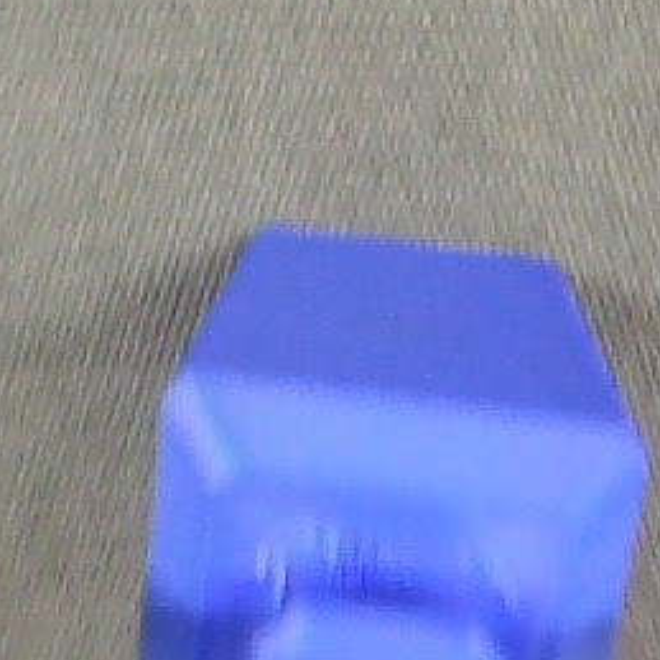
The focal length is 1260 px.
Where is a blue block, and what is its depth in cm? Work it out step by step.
Location: (401, 493)
Edges: (154, 521), (627, 575)
Span in pixels = √((627 − 154)² + (575 − 521)²) = 476 px
True span ≈ 4.5 cm
Distance from the camera = focal length × true span ÷ span in pixels = 1260 × 4.5 ÷ 476 = 11.9 cm
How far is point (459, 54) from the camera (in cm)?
17.6
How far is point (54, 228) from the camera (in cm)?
18.5
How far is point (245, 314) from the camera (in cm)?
13.9
